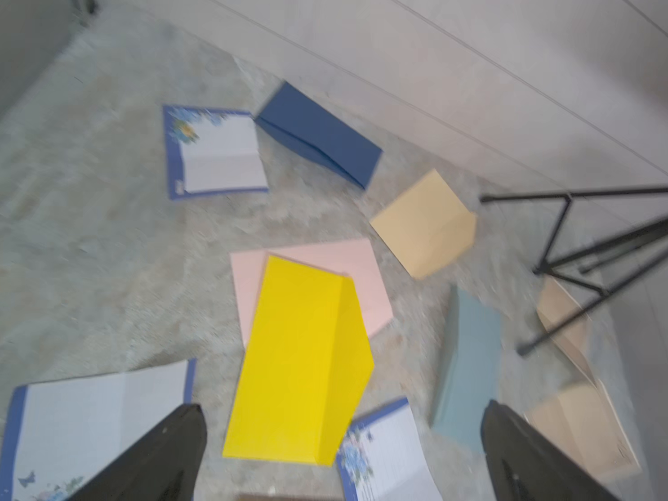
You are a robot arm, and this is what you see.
Distance from the fingertips to the yellow envelope at pixel x=298, y=358: 30.3 cm.
